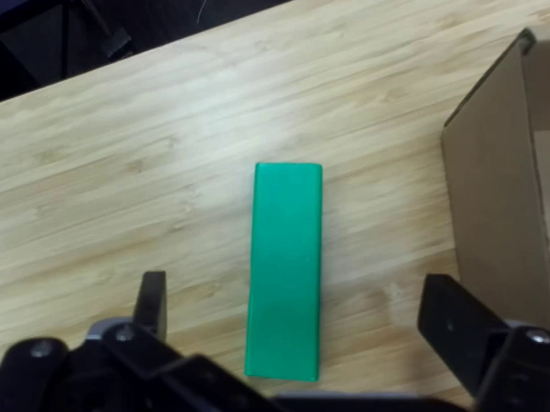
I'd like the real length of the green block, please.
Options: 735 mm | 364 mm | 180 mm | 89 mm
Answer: 89 mm
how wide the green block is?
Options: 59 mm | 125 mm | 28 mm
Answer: 28 mm
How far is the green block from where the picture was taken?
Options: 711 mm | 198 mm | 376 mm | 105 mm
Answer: 198 mm
